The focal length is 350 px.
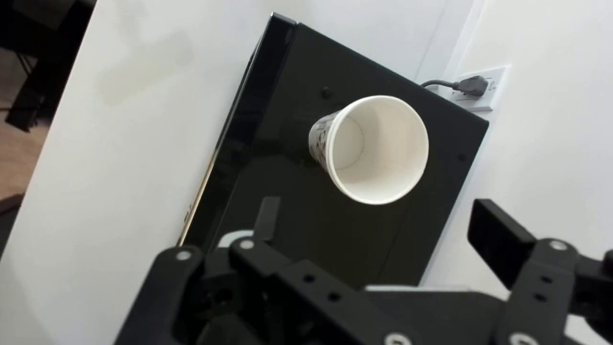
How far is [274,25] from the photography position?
0.365m

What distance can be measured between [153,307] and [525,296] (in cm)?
9.0

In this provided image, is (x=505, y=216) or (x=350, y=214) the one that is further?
(x=350, y=214)

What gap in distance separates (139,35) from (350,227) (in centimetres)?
48.8

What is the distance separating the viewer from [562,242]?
117 millimetres

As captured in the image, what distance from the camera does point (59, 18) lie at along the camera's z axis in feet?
4.128

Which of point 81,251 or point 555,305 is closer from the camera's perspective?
point 555,305

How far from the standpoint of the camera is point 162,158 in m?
0.636

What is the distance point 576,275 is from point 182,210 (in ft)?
2.084

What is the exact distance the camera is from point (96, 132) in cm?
60.5

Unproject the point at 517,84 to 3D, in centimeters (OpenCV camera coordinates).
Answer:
(30.9, -13.2, 52.2)

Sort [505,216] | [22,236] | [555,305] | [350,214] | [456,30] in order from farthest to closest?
1. [456,30]
2. [22,236]
3. [350,214]
4. [505,216]
5. [555,305]

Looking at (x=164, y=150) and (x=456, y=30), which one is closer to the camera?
(x=164, y=150)

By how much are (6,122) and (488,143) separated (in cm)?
143.2

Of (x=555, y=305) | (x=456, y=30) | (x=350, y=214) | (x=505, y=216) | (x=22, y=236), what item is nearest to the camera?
(x=555, y=305)

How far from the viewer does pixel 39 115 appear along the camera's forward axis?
1158 mm

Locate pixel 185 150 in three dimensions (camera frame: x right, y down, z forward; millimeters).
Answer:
(-226, -42, 644)

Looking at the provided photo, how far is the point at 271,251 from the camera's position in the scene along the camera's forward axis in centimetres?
11.3

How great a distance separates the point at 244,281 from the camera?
112 millimetres

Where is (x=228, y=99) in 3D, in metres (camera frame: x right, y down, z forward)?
(-0.148, -0.137, 0.650)

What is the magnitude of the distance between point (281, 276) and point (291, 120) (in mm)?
305

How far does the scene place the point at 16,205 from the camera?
3.802 ft

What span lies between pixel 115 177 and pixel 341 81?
0.455 metres
